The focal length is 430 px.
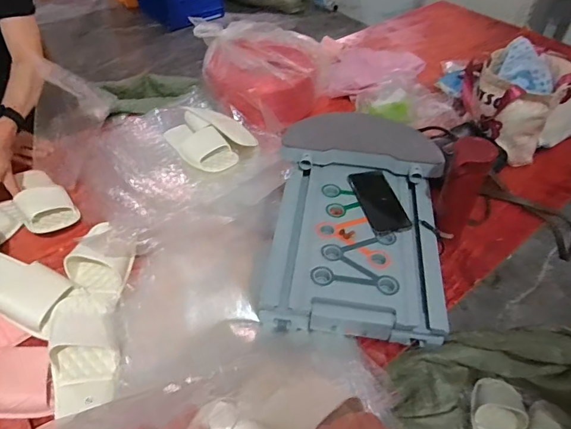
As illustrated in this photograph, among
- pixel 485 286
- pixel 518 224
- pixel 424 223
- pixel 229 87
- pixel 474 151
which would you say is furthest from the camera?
pixel 485 286

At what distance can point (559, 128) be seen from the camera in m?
1.286

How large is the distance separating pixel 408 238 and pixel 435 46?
1.440 metres

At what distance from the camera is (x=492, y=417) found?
98.2 cm

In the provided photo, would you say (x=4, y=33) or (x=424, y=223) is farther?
(x=4, y=33)

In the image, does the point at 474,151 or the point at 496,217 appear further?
the point at 496,217

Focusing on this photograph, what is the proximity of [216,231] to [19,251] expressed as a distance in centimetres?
39.5

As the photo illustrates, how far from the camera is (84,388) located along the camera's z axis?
2.020 feet

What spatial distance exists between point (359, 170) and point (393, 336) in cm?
37.7

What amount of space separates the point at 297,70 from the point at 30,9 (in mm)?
680

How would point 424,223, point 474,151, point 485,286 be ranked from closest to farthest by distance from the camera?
1. point 474,151
2. point 424,223
3. point 485,286

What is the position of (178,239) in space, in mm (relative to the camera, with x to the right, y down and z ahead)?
(-184, 42, 732)

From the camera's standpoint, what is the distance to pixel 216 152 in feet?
3.384

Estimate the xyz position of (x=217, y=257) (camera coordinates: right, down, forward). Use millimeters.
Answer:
(-119, 76, 754)

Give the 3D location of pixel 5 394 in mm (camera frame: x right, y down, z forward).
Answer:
(-402, 257, 613)

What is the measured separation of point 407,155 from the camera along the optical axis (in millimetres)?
1030

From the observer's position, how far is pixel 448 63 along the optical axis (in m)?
1.517

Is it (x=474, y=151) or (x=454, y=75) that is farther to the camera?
(x=454, y=75)

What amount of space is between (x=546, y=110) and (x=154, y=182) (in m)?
0.904

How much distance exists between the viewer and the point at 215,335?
2.295 feet

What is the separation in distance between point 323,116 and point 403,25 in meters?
1.030

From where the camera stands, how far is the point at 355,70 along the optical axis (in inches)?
55.46

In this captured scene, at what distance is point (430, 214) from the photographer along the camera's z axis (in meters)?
0.882
